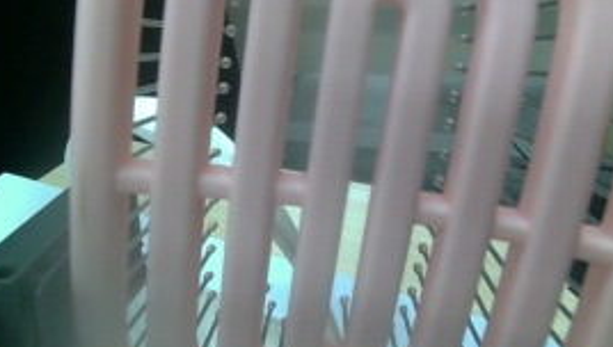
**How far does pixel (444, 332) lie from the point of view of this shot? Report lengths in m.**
0.065

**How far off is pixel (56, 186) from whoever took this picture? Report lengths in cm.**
41.6

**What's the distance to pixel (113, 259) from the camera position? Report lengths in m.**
0.066

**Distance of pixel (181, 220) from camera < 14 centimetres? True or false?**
True.

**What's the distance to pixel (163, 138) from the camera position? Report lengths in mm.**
62

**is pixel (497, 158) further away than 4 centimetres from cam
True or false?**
True.

